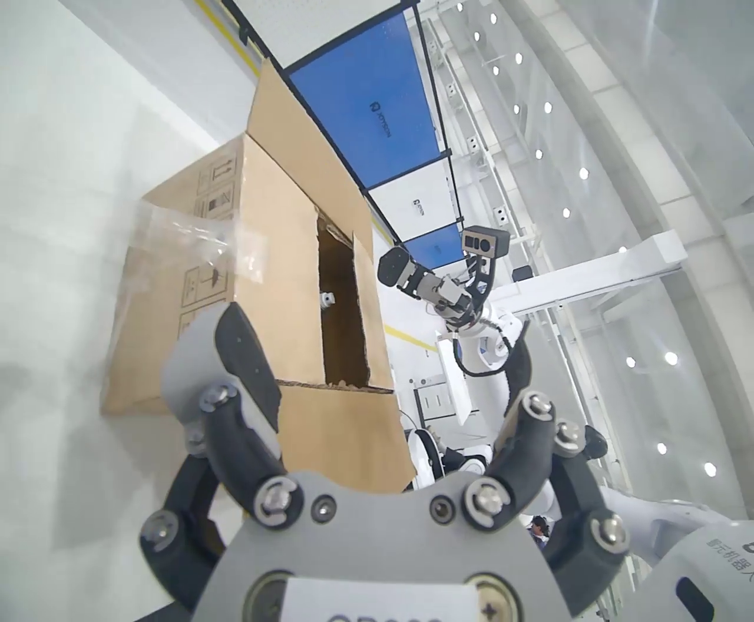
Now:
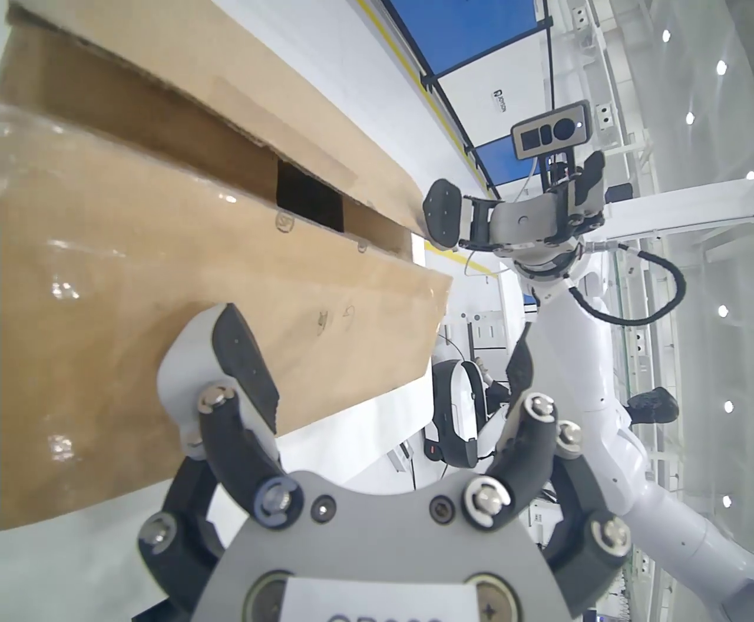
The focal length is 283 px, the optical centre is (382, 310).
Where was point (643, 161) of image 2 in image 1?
[536, 247]
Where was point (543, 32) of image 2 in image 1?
[445, 158]
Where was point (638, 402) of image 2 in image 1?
hidden
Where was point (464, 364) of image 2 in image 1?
[417, 432]
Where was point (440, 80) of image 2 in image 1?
[371, 192]
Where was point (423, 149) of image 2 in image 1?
hidden
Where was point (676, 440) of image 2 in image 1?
[622, 485]
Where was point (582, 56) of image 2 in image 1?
[478, 172]
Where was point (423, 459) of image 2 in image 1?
hidden
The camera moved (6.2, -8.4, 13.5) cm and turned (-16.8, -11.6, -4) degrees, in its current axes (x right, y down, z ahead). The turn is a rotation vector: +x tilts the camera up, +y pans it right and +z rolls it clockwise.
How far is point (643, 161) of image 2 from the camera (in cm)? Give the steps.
In image 1: (536, 247)
Lens distortion: too large to triangulate
Estimated depth ≈ 452.6 cm
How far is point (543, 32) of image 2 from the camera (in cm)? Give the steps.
In image 1: (445, 158)
Lens distortion: too large to triangulate
Estimated depth ≈ 210.1 cm
